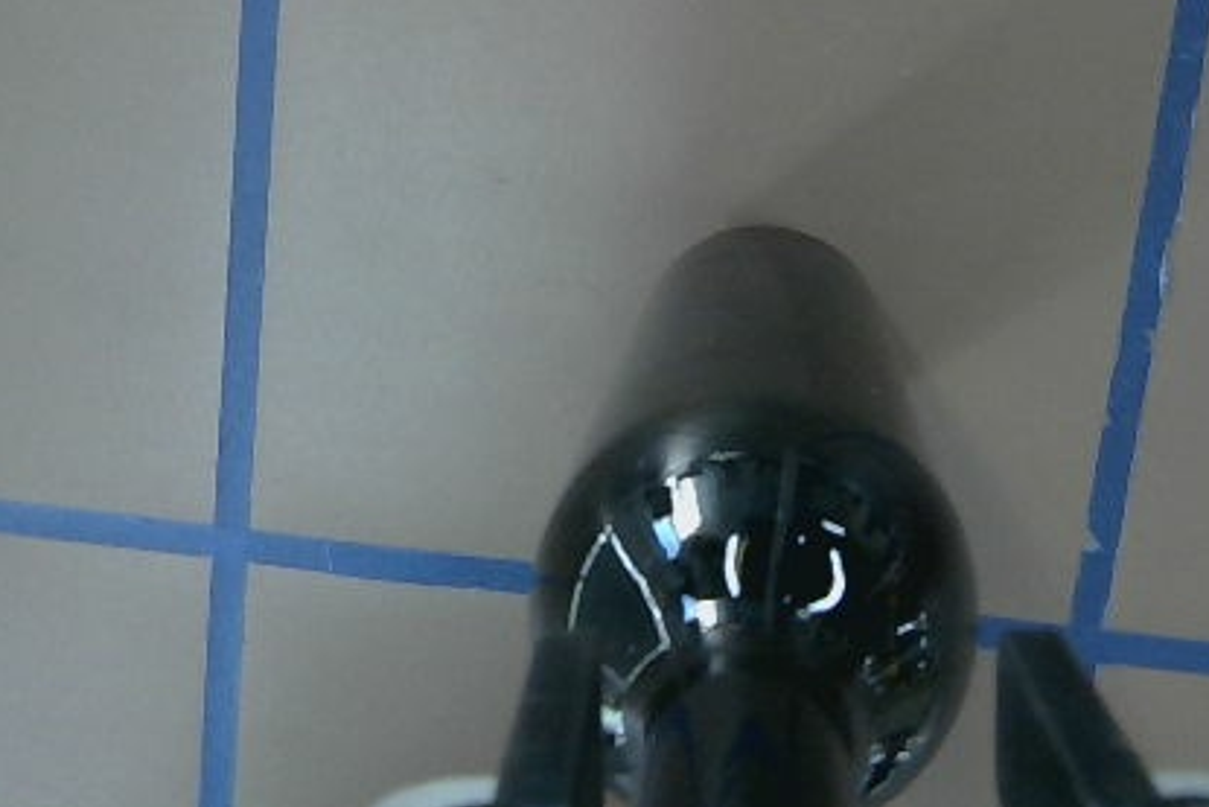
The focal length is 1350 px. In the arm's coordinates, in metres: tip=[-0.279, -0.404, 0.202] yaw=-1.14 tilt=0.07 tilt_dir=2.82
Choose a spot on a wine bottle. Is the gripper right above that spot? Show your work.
Wine bottle: at (758, 546)
Spot straight below the gripper: (796, 709)
Gap right in the picture ≈ -0.005 m
Gap up in the picture ≈ 0.006 m
Picture right, in the arm's axes = (cos(yaw), sin(yaw)) = (cos(-1.14), sin(-1.14)) = (0.418, -0.909)
Picture up, in the arm's axes = (-sin(yaw), cos(yaw)) = (0.909, 0.418)
Move = gap right · picture right + gap up · picture up = -0.005 · (0.418, -0.909) + 0.006 · (0.909, 0.418) = (0.003, 0.007) m
Goal = tip + move = (-0.279, -0.404) + (0.003, 0.007) = (-0.276, -0.397) m
Distance to move = √(0.003² + 0.007²) = 0.008 m
Lined up (within 0.02 m)? 0.008 < 0.02, so yes
